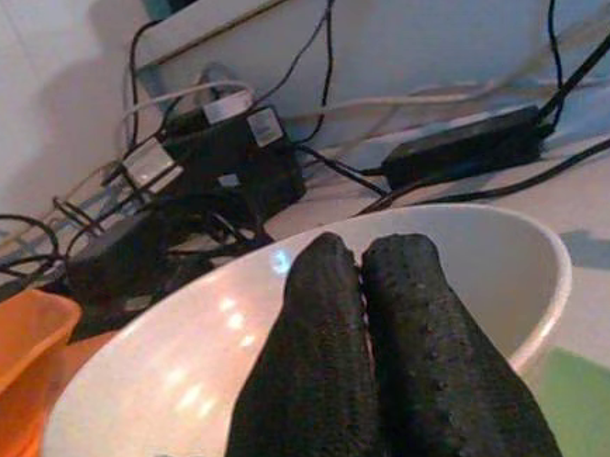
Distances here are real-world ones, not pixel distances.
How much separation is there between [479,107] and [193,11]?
35.6cm

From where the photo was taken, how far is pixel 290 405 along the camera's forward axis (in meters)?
0.060

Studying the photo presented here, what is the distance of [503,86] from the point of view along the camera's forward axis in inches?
18.18

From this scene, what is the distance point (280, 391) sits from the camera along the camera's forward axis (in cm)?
6.2

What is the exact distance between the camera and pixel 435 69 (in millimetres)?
492

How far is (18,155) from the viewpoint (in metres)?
0.635

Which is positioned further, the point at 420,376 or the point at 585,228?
the point at 585,228

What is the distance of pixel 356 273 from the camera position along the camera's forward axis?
0.087 m

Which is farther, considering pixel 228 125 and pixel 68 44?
pixel 68 44

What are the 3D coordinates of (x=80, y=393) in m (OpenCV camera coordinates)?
(-0.075, 0.055, 0.191)

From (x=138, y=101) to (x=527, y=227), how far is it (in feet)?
2.164

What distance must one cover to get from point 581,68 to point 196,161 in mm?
361

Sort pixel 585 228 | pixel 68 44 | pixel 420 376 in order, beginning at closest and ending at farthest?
pixel 420 376 < pixel 585 228 < pixel 68 44

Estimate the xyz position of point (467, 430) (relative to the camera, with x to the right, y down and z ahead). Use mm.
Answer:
(16, 21, 57)

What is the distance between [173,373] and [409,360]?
6.78 inches

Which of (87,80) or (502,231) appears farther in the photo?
(87,80)

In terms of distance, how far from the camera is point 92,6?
721 millimetres

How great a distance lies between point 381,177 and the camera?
21.09 inches

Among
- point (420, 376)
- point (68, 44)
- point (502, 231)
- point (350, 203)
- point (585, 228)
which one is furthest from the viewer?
point (68, 44)

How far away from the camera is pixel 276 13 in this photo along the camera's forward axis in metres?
0.578

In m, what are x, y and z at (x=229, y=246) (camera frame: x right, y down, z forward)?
(-0.064, 0.016, 0.481)

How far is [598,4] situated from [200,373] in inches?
14.42
